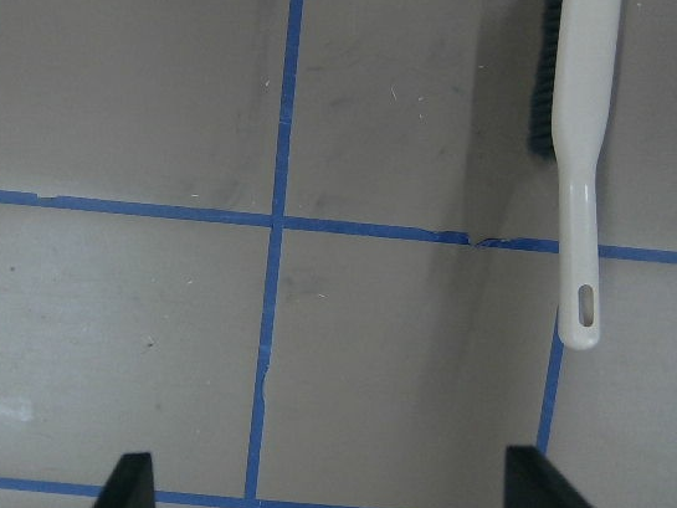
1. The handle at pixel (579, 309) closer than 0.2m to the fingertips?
Nope.
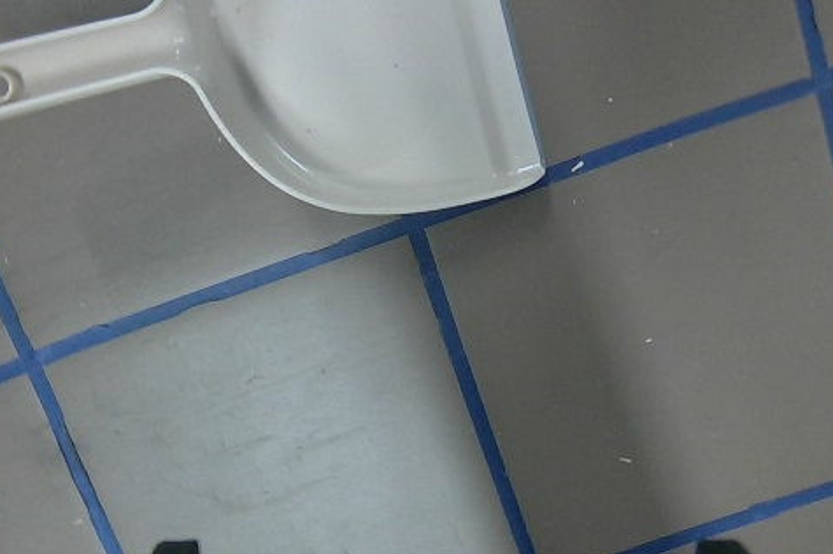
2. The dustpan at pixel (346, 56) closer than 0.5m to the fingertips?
Yep.
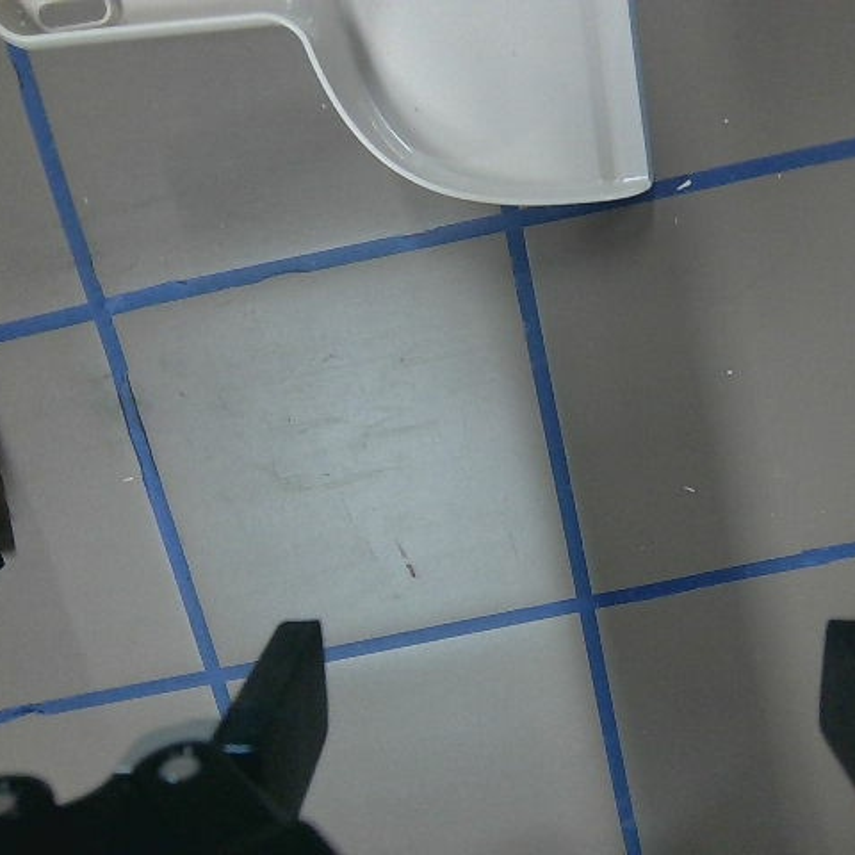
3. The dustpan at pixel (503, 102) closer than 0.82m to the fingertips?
Yep.
